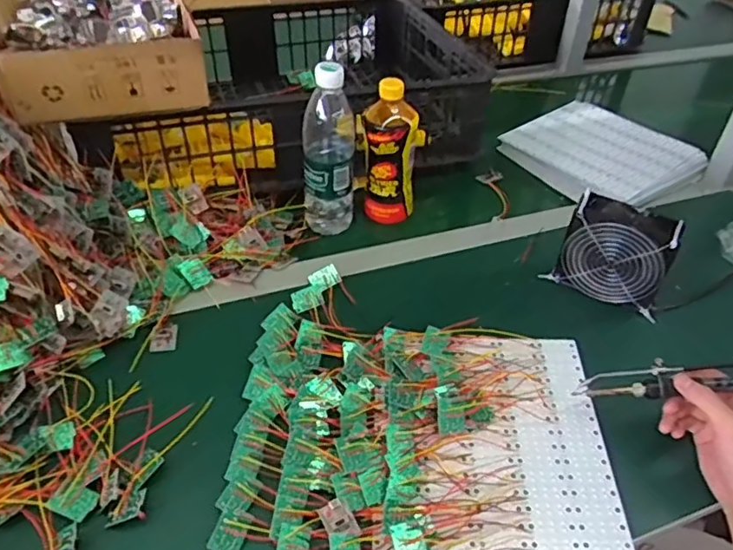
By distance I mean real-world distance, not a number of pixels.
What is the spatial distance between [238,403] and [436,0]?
120.1cm

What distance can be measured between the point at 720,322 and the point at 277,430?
0.646 meters

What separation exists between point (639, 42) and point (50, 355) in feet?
4.320

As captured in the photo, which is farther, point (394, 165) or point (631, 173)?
point (631, 173)

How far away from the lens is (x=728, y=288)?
2.679ft

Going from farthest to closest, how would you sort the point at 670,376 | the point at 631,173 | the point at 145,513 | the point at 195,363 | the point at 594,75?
the point at 594,75 > the point at 631,173 > the point at 195,363 > the point at 670,376 > the point at 145,513

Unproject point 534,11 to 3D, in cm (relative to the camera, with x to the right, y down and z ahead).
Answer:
(35.3, -55.2, 123.0)

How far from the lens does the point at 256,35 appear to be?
106.9cm

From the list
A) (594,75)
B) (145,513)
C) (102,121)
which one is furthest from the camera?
(594,75)

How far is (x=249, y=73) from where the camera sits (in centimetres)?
109.4

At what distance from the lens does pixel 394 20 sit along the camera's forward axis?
115.5 cm

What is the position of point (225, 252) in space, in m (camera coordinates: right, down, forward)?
(-0.173, -0.027, 0.745)

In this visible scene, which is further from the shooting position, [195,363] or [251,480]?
[195,363]

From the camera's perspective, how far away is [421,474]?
1.801 ft

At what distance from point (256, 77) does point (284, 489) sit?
31.75 inches

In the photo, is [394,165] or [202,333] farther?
[394,165]

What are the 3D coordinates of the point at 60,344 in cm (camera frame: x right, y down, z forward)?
(-29.6, 6.8, 59.0)

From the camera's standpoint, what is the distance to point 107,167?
0.738 m

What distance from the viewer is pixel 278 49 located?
3.603ft

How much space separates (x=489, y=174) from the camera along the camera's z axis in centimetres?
91.1

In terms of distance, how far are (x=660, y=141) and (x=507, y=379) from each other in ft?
1.893

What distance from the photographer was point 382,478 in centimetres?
54.0

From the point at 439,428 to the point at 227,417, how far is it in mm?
207
